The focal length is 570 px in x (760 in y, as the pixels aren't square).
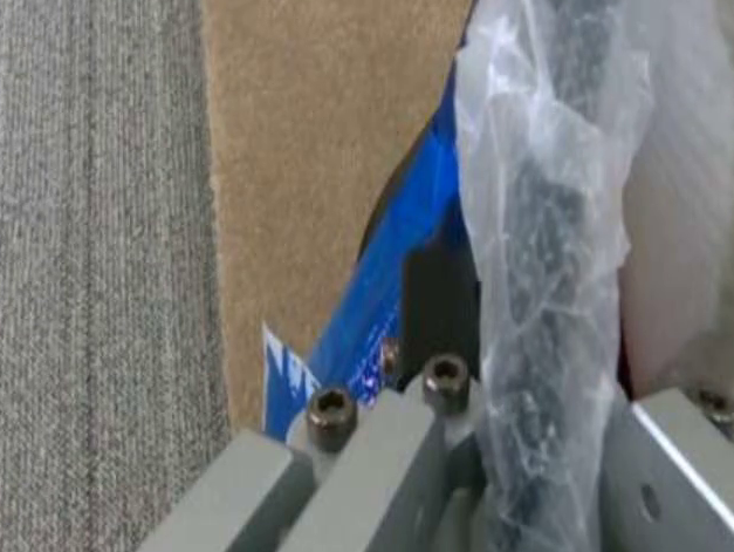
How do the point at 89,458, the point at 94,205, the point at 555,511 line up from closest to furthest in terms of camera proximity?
the point at 555,511 → the point at 89,458 → the point at 94,205

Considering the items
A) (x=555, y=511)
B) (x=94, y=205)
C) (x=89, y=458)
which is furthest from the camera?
(x=94, y=205)

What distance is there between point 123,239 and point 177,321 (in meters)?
0.071

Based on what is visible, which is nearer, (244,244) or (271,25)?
(244,244)

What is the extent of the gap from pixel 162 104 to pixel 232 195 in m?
0.095

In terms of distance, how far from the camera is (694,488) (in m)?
0.073

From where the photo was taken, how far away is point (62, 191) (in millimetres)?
489

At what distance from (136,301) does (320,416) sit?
0.403 m

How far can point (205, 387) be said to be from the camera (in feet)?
1.469

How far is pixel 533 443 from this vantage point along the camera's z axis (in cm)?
9.0

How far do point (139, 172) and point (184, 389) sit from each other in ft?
0.482

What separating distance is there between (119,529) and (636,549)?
408 mm

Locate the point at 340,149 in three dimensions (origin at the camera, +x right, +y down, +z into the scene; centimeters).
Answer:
(-2.2, -8.3, 49.9)

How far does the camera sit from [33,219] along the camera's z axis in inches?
19.00

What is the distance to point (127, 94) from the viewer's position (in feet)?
1.689

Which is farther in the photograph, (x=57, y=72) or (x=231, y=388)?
(x=57, y=72)

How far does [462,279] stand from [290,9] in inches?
18.39

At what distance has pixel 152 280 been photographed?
0.470 m

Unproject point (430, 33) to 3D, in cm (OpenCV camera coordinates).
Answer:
(6.0, -17.3, 53.1)

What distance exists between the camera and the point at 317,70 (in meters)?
0.520

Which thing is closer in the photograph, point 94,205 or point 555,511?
point 555,511

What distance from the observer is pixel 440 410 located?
99 mm

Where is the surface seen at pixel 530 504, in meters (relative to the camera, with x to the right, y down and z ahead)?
(0.026, 0.027, 0.090)
